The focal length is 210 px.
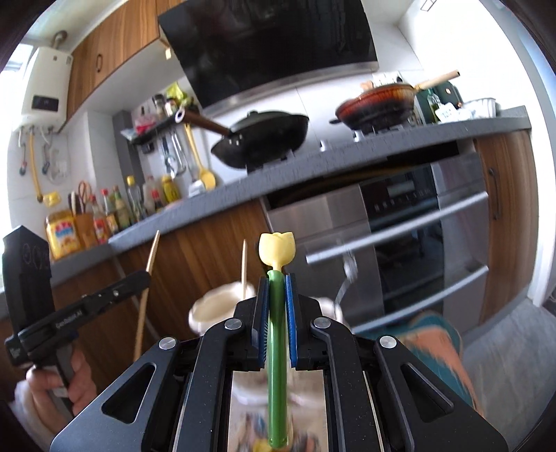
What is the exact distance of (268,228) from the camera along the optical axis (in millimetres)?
444

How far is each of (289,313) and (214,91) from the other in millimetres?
1026

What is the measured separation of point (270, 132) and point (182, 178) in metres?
0.613

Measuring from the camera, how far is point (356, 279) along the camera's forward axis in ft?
1.490

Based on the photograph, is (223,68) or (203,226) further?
(223,68)

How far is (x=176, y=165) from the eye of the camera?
0.948 m

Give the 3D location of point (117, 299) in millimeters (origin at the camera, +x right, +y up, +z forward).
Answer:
(-139, -60, 139)

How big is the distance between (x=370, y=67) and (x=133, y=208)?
129.5 cm

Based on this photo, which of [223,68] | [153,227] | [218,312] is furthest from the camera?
[223,68]

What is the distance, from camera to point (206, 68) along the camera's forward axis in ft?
2.350

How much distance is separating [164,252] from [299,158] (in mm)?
386

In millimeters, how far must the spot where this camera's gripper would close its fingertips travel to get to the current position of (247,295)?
111

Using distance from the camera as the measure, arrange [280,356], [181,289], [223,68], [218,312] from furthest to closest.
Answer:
[223,68] > [181,289] > [218,312] > [280,356]

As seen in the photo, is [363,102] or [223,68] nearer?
[363,102]

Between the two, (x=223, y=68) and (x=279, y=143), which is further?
(x=223, y=68)

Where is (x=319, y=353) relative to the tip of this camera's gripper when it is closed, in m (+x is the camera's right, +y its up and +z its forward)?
(0.014, -0.009, -0.061)

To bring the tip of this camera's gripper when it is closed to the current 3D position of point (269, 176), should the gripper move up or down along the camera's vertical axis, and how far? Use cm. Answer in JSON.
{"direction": "up", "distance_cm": 13.6}

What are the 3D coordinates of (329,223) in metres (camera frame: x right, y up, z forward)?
(0.104, 0.012, 0.430)

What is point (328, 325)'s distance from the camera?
7.7cm

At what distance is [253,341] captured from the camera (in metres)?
0.073

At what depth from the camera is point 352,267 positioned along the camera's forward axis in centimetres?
44.7

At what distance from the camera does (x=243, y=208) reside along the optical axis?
0.438 m

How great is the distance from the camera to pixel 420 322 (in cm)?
26.2

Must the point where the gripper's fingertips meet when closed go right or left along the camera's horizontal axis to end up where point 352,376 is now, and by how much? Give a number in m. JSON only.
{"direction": "right", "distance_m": 0.022}

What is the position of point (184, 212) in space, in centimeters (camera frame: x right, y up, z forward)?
(-20.0, 3.5, 42.2)

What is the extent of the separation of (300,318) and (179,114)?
470mm

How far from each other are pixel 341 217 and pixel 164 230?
1.272 feet
